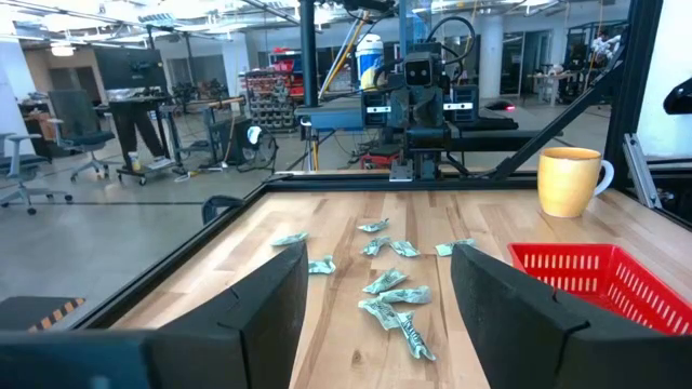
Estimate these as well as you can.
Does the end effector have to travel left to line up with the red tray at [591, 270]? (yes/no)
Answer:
no
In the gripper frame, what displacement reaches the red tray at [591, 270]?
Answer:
right: 9.6 inches, down: 5.5 inches, forward: 8.7 inches
